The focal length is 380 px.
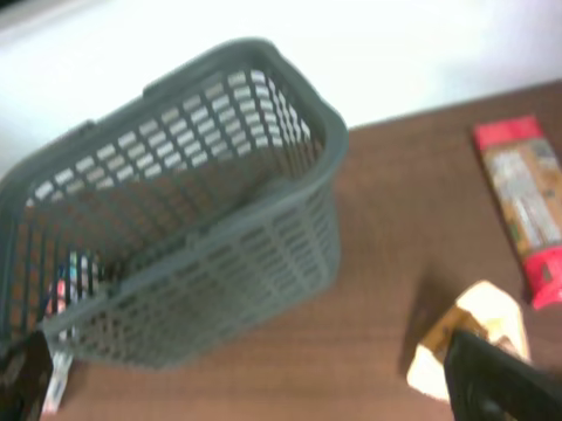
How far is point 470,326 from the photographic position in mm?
438

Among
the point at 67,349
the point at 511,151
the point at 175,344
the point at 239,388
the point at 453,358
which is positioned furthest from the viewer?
the point at 511,151

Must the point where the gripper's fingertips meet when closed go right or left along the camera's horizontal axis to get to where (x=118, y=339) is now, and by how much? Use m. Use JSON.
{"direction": "left", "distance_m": 0.172}

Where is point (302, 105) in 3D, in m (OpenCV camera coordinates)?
(0.022, -0.112, 0.408)

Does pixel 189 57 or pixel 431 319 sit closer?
pixel 431 319

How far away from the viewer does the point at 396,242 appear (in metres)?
0.58

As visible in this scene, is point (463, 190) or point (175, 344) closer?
point (175, 344)

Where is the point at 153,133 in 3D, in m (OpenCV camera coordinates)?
(-0.191, -0.115, 0.557)

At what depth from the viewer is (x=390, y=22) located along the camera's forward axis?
0.58 meters

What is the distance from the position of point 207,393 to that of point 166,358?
79mm

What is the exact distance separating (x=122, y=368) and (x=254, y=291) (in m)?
0.30

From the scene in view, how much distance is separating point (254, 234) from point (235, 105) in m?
0.28

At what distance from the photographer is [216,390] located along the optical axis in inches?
21.02

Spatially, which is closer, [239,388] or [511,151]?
[239,388]

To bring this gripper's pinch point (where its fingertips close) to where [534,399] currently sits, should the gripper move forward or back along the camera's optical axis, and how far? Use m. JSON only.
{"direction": "back", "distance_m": 0.027}

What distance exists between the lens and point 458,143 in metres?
0.65

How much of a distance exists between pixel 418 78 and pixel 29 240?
0.66 meters

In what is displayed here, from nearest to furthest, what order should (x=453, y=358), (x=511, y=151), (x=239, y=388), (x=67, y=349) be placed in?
(x=453, y=358), (x=67, y=349), (x=239, y=388), (x=511, y=151)

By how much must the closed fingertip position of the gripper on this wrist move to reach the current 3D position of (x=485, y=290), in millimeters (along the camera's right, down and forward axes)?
(226, 52, 329)

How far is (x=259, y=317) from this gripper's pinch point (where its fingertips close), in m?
0.46

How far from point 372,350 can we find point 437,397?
87 mm

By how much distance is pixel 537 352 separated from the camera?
1.499 ft

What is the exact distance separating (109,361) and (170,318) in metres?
0.10

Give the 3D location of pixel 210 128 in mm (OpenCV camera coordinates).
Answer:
(-111, -129, 585)

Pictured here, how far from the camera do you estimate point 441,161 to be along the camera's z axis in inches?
25.26

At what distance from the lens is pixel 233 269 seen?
1.273ft

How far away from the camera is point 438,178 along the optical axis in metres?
0.62
